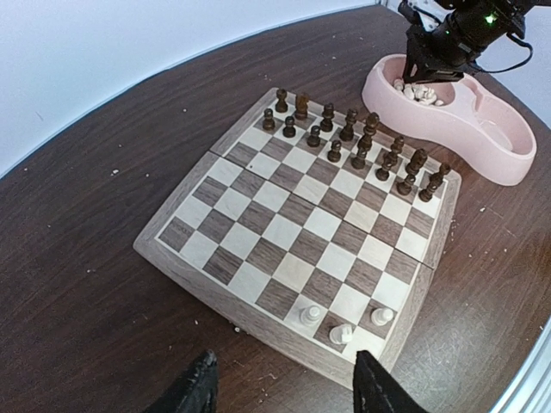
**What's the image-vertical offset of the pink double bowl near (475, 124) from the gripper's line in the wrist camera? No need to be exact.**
That's 66 mm up, gripper frame.

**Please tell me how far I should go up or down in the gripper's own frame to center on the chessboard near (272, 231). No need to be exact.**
Move 47 mm down.

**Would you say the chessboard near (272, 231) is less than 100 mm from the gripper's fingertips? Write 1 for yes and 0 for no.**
0

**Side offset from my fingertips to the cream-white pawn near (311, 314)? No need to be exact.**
It's 22 mm right.

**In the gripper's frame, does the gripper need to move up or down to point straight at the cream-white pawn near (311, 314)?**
Shift down.

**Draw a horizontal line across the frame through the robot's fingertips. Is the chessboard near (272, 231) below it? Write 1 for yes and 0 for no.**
0.

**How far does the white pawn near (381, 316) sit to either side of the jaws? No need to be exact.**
84 mm right, more or less.

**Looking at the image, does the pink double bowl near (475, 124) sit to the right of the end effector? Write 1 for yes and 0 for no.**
1

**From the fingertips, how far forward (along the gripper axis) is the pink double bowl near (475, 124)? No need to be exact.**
That'd be 298 mm.

